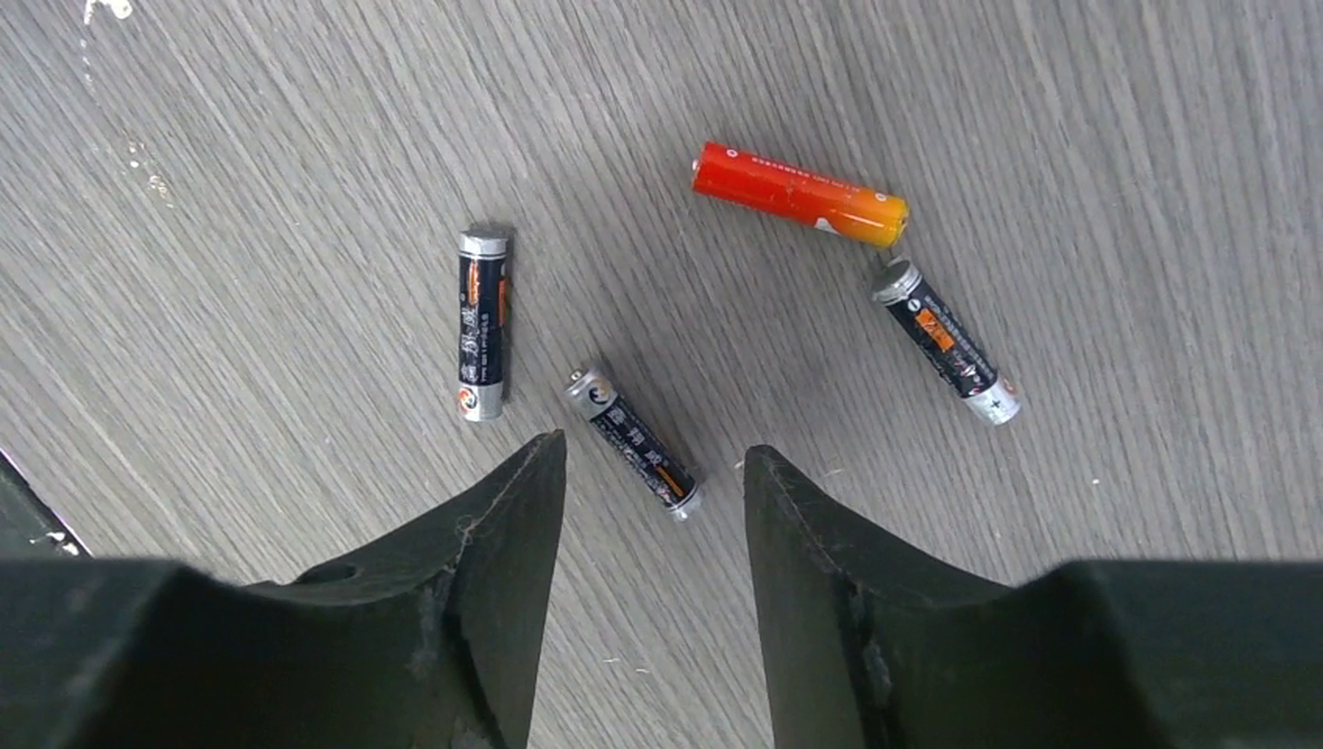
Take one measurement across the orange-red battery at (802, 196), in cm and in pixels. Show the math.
Real size: about 4.3 cm
Edges: (694, 164), (903, 226)
Apparent size = sqrt((903 - 694)^2 + (226 - 164)^2) = 218 px
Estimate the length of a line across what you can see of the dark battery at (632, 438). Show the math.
Real size: about 4.4 cm
Edges: (574, 372), (695, 511)
Apparent size = sqrt((695 - 574)^2 + (511 - 372)^2) = 184 px
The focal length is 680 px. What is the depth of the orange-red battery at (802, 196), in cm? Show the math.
Depth = focal length * real size / apparent size = 680 * 4.3 / 218 = 13.4 cm
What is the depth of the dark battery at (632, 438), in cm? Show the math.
Depth = focal length * real size / apparent size = 680 * 4.4 / 184 = 16.3 cm
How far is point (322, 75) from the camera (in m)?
0.138
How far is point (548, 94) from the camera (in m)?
0.137
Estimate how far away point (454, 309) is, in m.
0.155
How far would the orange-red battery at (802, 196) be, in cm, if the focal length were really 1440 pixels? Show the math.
Depth = focal length * real size / apparent size = 1440 * 4.3 / 218 = 28.4 cm
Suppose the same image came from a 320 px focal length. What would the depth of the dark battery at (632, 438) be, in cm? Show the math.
Depth = focal length * real size / apparent size = 320 * 4.4 / 184 = 7.7 cm
